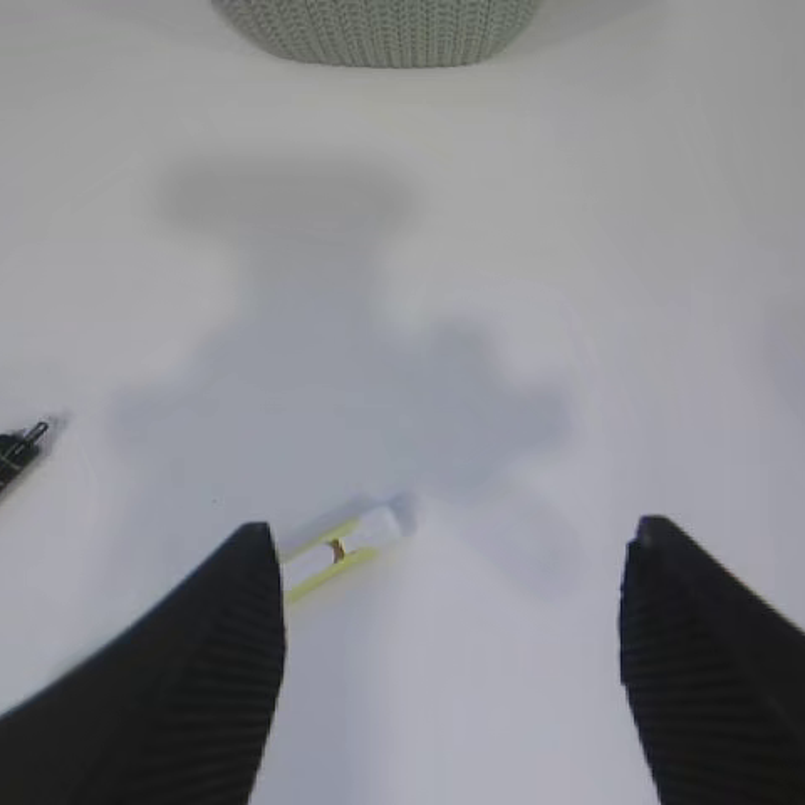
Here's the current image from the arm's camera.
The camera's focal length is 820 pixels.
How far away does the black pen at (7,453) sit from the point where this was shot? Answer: 29.5 centimeters.
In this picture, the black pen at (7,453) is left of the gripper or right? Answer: Left.
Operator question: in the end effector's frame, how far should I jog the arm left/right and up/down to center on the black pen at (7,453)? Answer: 15.4 centimeters left, 7.6 centimeters down.
